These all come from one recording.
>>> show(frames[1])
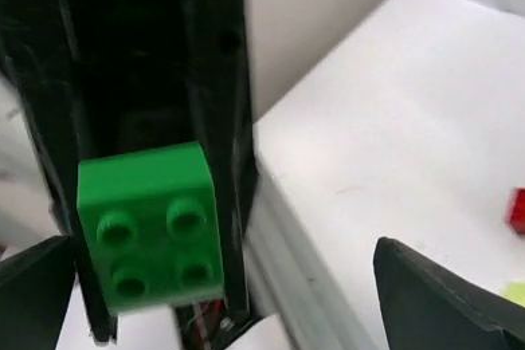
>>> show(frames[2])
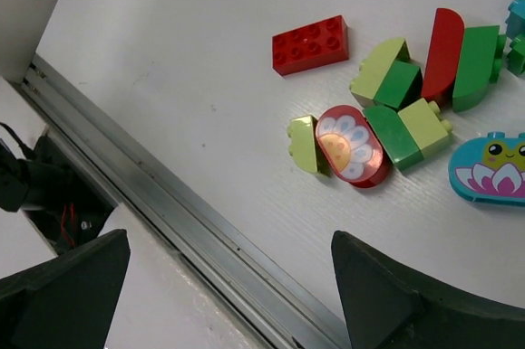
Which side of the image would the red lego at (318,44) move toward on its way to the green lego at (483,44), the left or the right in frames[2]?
right

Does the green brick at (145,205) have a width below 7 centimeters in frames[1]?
yep

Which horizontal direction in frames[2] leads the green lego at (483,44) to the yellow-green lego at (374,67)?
left

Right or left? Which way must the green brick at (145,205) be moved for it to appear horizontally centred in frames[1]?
right

